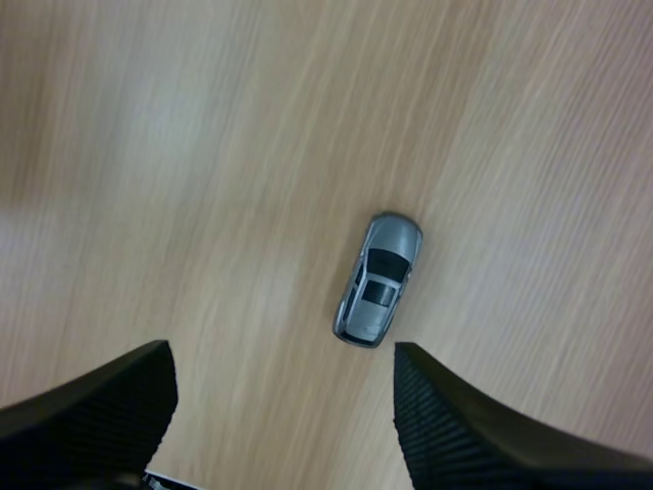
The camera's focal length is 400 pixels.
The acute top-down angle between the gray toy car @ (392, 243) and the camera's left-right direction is 70°.
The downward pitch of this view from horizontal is 80°.
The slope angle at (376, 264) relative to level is 23°.
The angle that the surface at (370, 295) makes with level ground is 1°.
